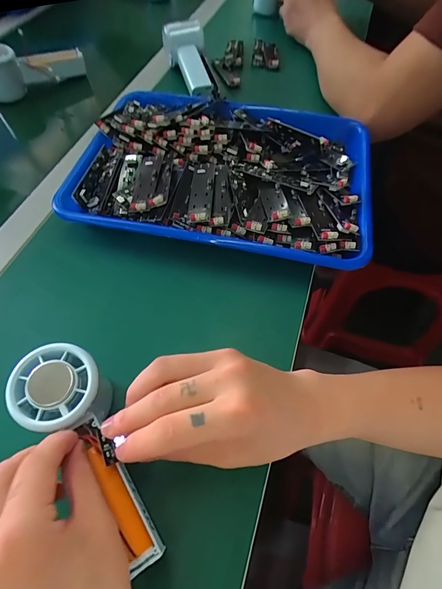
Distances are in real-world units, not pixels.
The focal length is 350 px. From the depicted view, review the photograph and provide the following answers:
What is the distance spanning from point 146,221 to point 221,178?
3.79 inches

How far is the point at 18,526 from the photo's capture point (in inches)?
6.05

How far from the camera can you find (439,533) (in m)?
0.341

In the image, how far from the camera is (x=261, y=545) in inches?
22.45

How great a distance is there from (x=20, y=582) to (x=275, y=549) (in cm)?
55.9

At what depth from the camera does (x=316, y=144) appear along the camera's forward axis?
1.372 ft

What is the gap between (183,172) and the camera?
1.306 feet

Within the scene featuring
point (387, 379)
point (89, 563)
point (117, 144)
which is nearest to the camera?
point (89, 563)

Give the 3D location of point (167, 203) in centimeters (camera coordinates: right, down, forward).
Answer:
(-5.7, -9.6, 36.9)

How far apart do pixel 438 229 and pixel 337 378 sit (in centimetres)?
43.1

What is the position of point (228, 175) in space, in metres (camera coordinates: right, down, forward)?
(0.008, -0.134, 0.390)

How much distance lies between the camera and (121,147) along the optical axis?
430 mm

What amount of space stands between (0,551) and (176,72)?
2.084 feet

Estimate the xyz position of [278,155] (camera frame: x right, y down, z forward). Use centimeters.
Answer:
(7.2, -17.3, 43.3)

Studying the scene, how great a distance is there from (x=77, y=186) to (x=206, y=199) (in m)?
0.145

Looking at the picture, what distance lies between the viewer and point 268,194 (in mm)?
383

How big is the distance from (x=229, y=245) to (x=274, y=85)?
1.408 ft

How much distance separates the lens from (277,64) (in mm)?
585

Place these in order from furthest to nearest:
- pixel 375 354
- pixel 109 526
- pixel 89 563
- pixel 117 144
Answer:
pixel 375 354 > pixel 117 144 > pixel 109 526 > pixel 89 563

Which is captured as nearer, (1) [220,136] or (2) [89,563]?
(2) [89,563]

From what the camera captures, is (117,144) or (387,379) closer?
(387,379)

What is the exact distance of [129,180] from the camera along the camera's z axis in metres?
0.401

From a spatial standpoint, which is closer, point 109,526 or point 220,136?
point 109,526
